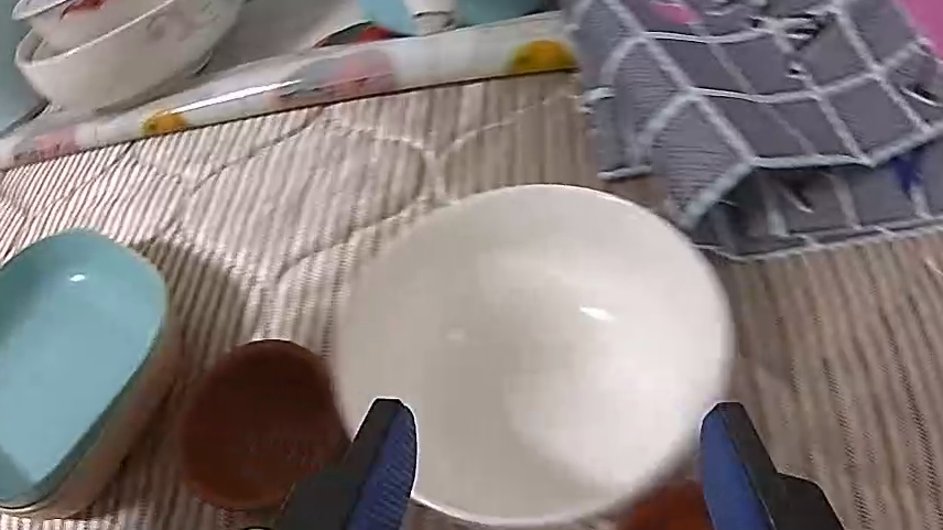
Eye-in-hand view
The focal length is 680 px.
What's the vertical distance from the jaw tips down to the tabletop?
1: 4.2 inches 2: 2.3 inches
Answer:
1
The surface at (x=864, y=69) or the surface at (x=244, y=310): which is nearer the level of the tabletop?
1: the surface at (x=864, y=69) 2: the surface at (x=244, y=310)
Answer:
2
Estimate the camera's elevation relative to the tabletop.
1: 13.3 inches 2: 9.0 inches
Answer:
2
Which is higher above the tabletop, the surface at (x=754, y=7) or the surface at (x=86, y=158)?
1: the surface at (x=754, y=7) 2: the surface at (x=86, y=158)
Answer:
1
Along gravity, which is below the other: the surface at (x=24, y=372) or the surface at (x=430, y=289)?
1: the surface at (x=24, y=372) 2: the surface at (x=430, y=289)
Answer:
1
